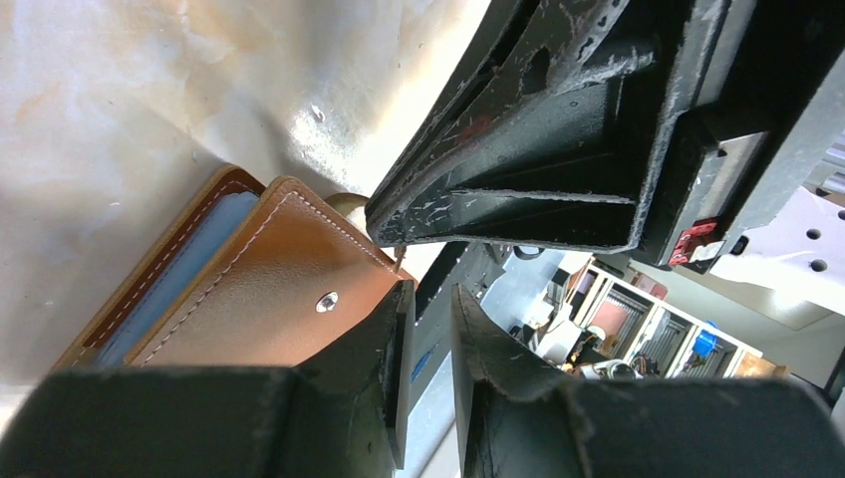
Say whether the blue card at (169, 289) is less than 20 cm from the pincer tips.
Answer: yep
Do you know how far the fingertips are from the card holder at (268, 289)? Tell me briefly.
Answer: Roughly 5.4 cm.
